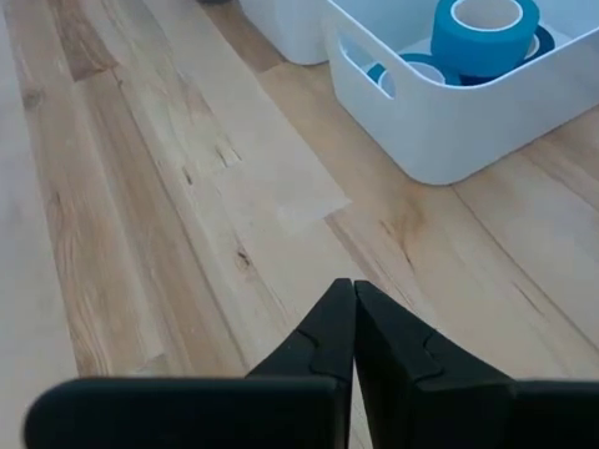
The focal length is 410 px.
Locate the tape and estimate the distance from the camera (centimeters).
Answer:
[483,25], 25.2 centimeters

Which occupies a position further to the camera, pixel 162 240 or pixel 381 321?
pixel 162 240

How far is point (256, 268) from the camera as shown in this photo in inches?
9.13

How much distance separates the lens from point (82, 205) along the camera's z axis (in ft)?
0.901

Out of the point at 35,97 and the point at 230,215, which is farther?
the point at 35,97

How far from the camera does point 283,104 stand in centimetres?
30.3

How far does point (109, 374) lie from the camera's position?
21.0 centimetres

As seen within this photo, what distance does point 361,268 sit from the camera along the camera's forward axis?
223 millimetres

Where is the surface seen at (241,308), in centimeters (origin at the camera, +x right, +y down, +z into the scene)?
(-3.1, 4.5, 22.0)

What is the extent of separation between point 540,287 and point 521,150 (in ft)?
0.311

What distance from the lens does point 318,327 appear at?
0.244 ft

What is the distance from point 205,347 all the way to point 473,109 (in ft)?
0.578

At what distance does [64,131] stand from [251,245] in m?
0.190

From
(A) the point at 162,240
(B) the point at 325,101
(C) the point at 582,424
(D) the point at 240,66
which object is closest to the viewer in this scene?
(C) the point at 582,424

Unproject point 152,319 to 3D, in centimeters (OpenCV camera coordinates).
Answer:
(-7.9, 5.2, 22.3)

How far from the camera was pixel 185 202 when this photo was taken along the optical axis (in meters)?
0.264

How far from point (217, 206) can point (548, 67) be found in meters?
0.195

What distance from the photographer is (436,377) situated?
5.7cm
